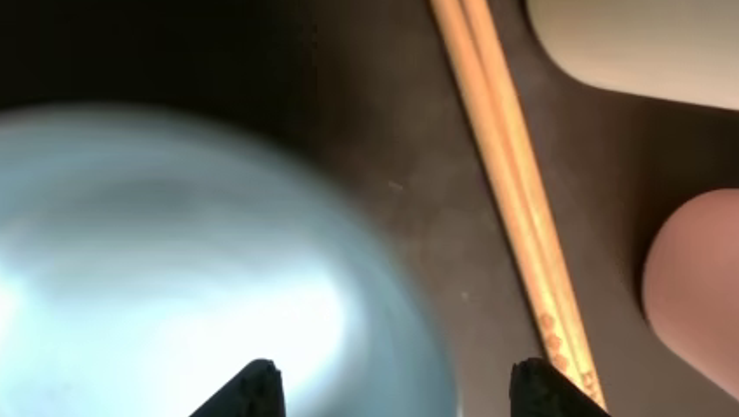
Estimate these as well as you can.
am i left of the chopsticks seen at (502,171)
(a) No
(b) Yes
b
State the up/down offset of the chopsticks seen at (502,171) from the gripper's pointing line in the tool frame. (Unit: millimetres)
up: 8 millimetres
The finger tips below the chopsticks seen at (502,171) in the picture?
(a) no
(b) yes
b
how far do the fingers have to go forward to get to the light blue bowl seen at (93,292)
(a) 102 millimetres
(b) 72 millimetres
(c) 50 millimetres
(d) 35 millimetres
d
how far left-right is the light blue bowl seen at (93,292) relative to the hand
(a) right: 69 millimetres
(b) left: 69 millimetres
b
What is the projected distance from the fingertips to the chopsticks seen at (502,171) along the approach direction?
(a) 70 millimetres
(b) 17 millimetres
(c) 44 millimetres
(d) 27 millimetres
a
